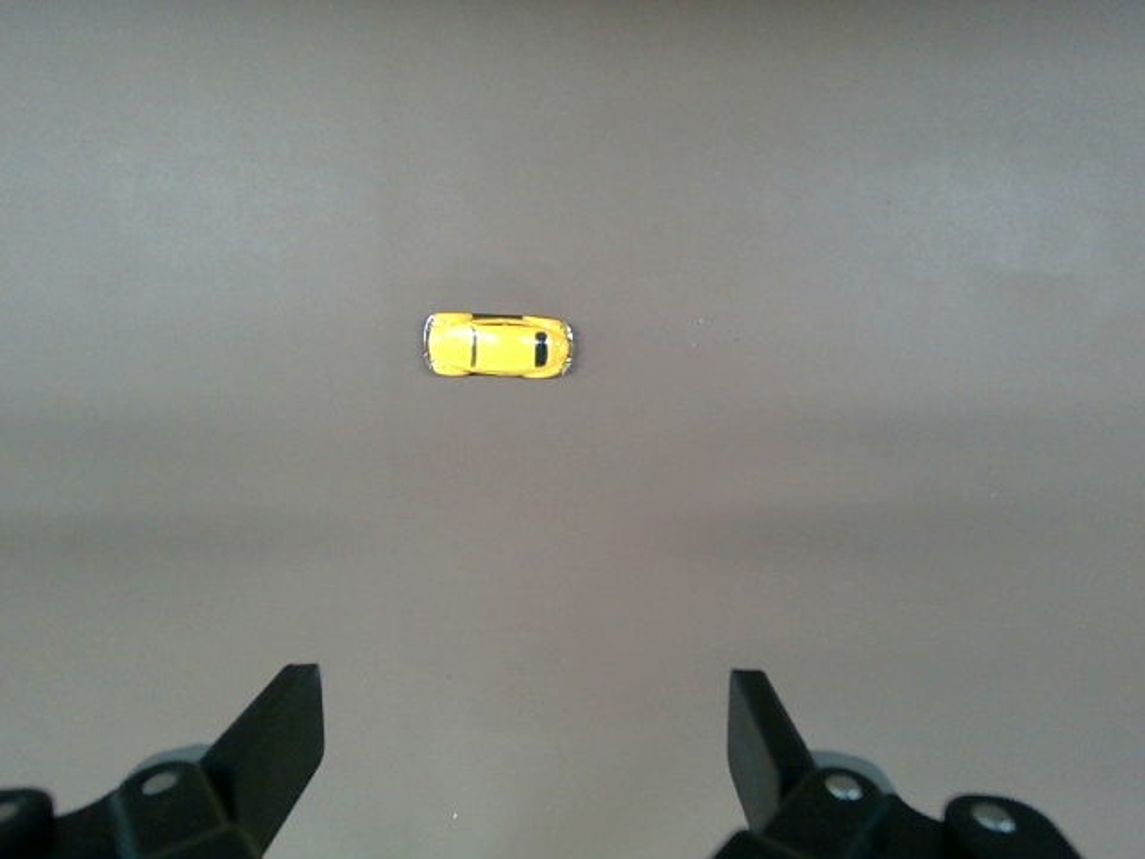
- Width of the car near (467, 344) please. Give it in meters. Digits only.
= 0.044
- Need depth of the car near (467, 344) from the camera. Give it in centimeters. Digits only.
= 50.7
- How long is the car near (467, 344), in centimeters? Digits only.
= 11.0
